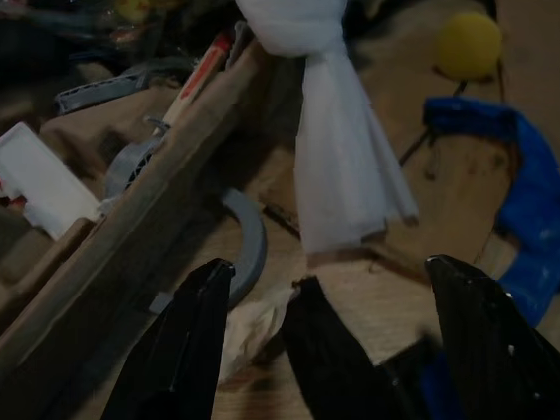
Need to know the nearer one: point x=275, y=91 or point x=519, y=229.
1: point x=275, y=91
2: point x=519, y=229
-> 2
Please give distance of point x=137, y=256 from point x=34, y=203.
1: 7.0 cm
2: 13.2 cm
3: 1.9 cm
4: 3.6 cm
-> 1
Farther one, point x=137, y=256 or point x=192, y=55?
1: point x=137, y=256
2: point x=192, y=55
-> 2
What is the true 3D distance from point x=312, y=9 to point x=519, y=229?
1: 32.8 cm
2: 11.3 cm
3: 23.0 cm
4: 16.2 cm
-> 2
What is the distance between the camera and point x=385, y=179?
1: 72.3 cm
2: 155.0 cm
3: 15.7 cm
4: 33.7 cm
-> 3
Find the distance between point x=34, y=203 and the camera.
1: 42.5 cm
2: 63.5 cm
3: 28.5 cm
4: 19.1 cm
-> 4
